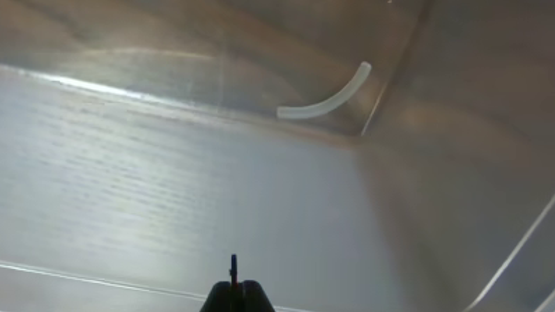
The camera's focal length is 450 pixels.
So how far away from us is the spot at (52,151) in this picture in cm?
18
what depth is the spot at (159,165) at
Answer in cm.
19
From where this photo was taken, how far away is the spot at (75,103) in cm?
17
